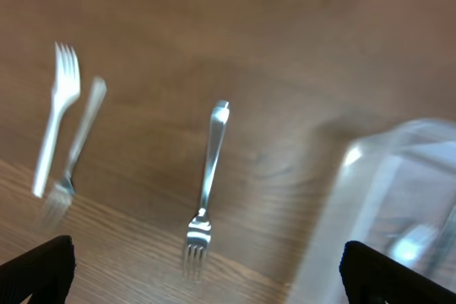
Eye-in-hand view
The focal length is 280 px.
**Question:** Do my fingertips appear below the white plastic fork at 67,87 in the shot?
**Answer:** Yes

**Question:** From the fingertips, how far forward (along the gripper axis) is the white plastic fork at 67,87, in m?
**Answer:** 0.242 meters

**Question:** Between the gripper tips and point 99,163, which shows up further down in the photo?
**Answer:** The gripper tips

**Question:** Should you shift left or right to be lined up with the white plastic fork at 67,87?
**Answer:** Left

